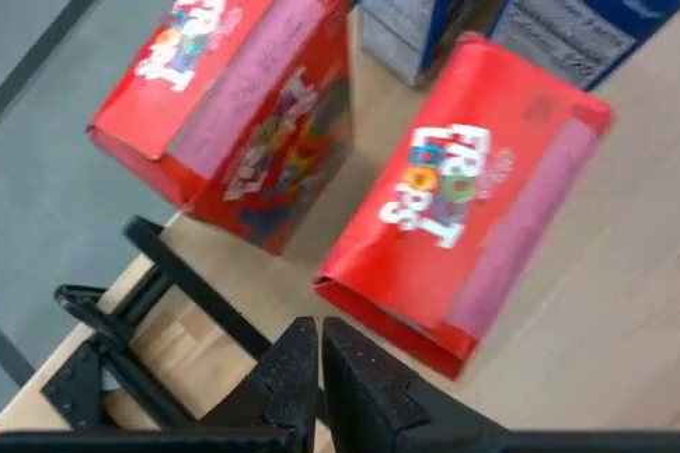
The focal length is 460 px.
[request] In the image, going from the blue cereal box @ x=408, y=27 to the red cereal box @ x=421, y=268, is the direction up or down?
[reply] down
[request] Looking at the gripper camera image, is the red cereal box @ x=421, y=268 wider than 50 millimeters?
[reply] no
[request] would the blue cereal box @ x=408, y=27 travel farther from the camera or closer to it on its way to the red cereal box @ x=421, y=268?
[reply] closer
